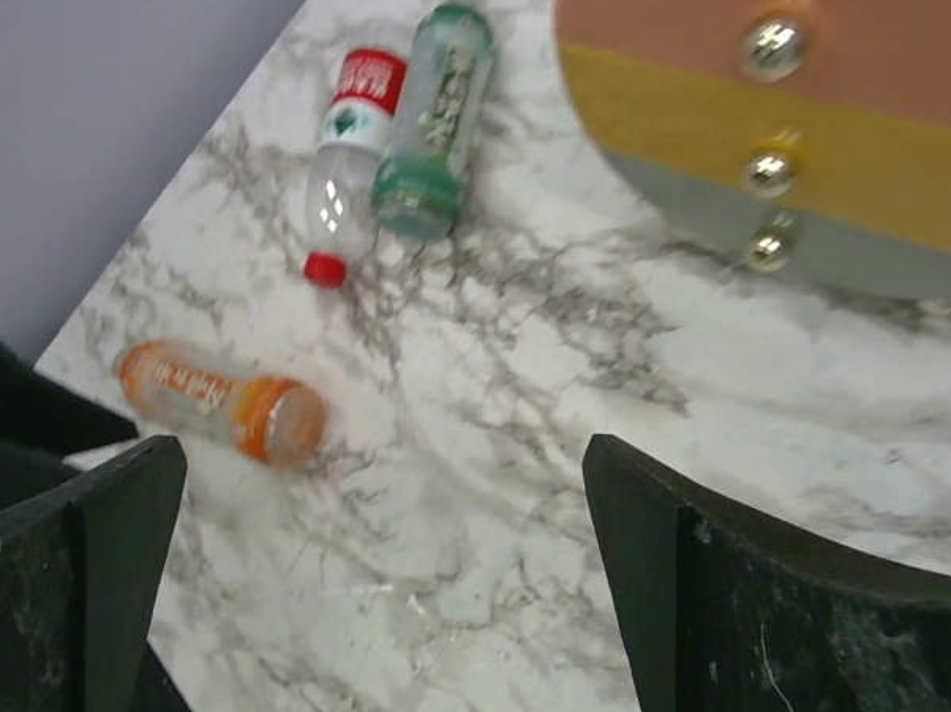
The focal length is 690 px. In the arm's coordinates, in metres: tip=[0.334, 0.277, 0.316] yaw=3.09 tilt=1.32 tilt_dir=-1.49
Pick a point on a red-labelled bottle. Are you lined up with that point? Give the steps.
Red-labelled bottle: pixel (349, 150)
Where the gripper would land if lowered straight down: (624, 576)
Gap right in the picture ≈ -0.153 m
Gap up in the picture ≈ 0.314 m
Picture right, in the arm's axes = (cos(yaw), sin(yaw)) = (cos(3.09), sin(3.09)) = (-0.999, 0.052)
Picture up, in the arm's axes = (-sin(yaw), cos(yaw)) = (-0.052, -0.999)
Move = gap right × picture right + gap up × picture up = -0.153 × (-0.999, 0.052) + 0.314 × (-0.052, -0.999) = (0.137, -0.322) m
New position = tip + move = (0.334, 0.277) + (0.137, -0.322) = (0.471, -0.045) m
Distance to move = √(0.137² + (-0.322)²) = 0.350 m
Lined up (within 0.02 m)? 0.350 ≥ 0.02, so no
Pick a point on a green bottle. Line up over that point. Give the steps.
Green bottle: pixel (439, 119)
Where the gripper would land if lowered straight down: (624, 576)
Gap right in the picture ≈ -0.078 m
Gap up in the picture ≈ 0.316 m
Picture right, in the arm's axes = (cos(yaw), sin(yaw)) = (cos(3.09), sin(3.09)) = (-0.999, 0.052)
Picture up, in the arm's axes = (-sin(yaw), cos(yaw)) = (-0.052, -0.999)
Move = gap right × picture right + gap up × picture up = -0.078 × (-0.999, 0.052) + 0.316 × (-0.052, -0.999) = (0.061, -0.320) m
New position = tip + move = (0.334, 0.277) + (0.061, -0.320) = (0.395, -0.043) m
Distance to move = √(0.061² + (-0.320)²) = 0.326 m
Lined up before the move (within 0.02 m)? 0.326 ≥ 0.02, so no
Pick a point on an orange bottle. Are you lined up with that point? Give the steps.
Orange bottle: pixel (217, 401)
Where the gripper would land if lowered straight down: (624, 576)
Gap right in the picture ≈ -0.260 m
Gap up in the picture ≈ 0.129 m
Picture right, in the arm's axes = (cos(yaw), sin(yaw)) = (cos(3.09), sin(3.09)) = (-0.999, 0.052)
Picture up, in the arm's axes = (-sin(yaw), cos(yaw)) = (-0.052, -0.999)
Move = gap right × picture right + gap up × picture up = -0.260 × (-0.999, 0.052) + 0.129 × (-0.052, -0.999) = (0.253, -0.142) m
New position = tip + move = (0.334, 0.277) + (0.253, -0.142) = (0.587, 0.135) m
Distance to move = √(0.253² + (-0.142)²) = 0.290 m
Lined up (within 0.02 m)? 0.290 ≥ 0.02, so no
